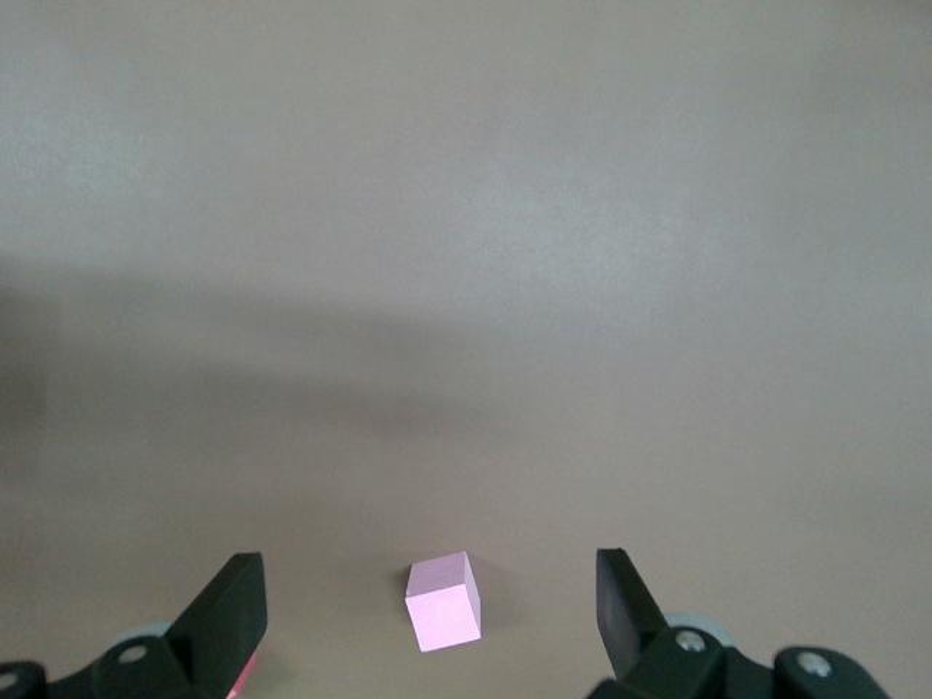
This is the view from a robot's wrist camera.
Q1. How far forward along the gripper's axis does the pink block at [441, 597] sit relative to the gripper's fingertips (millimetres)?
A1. 347

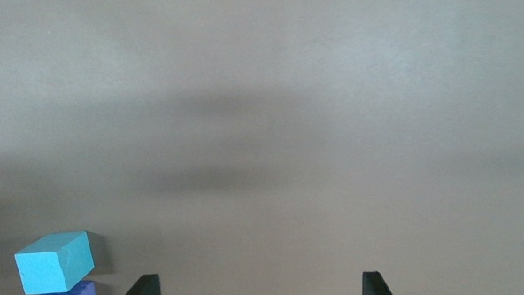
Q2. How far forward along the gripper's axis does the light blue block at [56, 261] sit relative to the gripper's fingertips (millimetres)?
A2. 266

